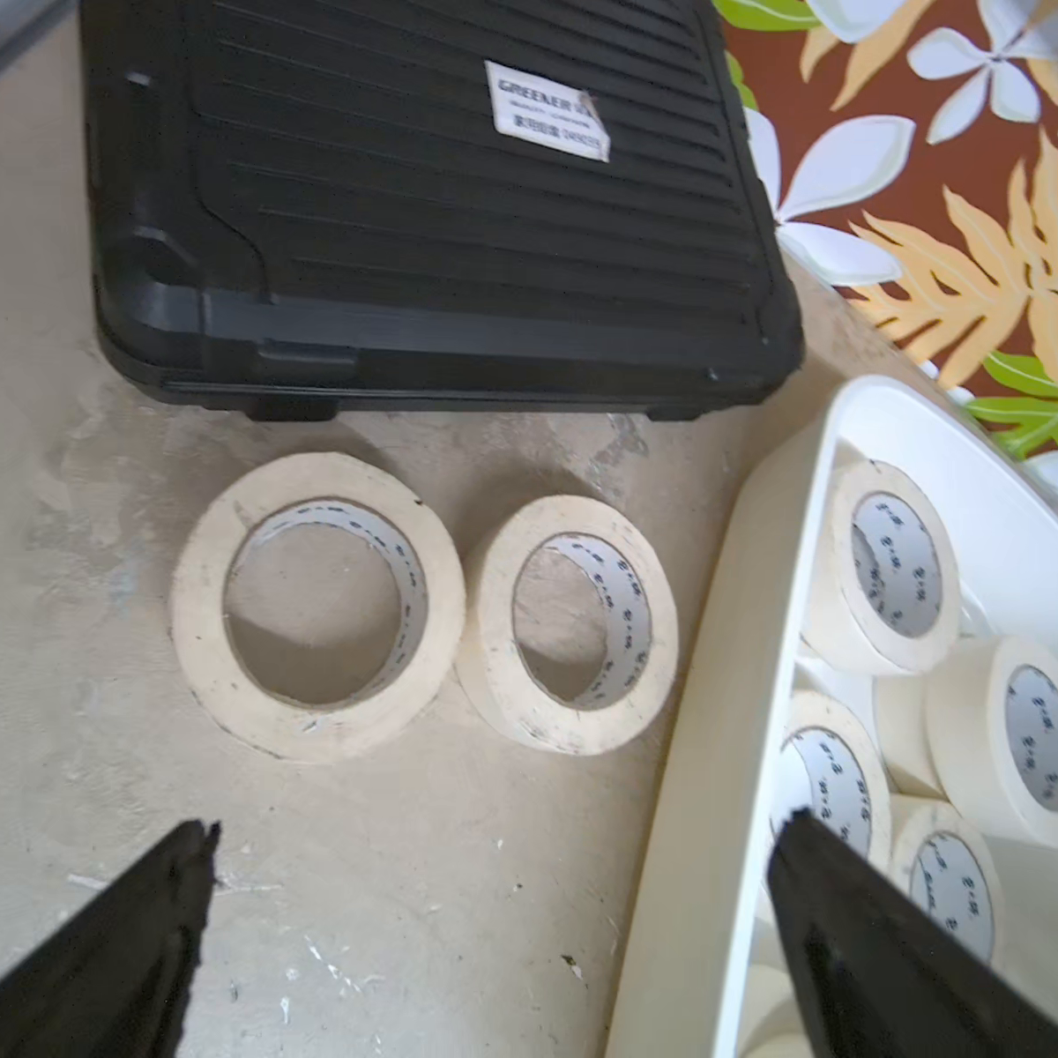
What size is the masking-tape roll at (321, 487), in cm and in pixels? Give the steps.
Real size ≈ 11.1 cm
Opposite edges: (212, 504), (419, 711)
Apparent size = √((419 − 212)² + (711 − 504)²) = 293 px
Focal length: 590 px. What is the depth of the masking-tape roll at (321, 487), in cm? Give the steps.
Depth = focal length × real size / apparent size = 590 × 11.1 / 293 = 22.4 cm
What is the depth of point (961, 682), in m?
0.367
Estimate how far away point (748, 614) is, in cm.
30.2
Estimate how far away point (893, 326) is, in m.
0.573
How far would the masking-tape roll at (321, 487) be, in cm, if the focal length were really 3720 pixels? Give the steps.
Depth = focal length × real size / apparent size = 3720 × 11.1 / 293 = 140.9 cm
